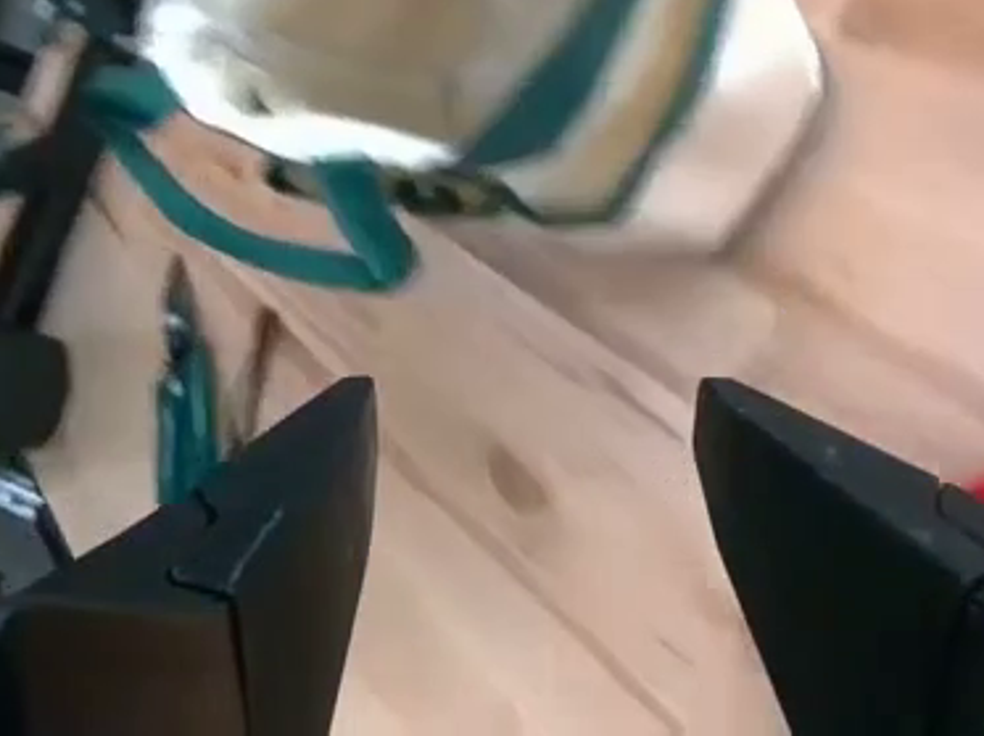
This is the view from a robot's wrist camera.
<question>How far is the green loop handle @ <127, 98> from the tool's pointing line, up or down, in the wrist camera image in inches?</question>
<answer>up by 0.3</answer>
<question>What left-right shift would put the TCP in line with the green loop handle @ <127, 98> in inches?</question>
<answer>left by 4.8</answer>
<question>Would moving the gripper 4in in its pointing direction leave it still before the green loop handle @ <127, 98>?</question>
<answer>yes</answer>
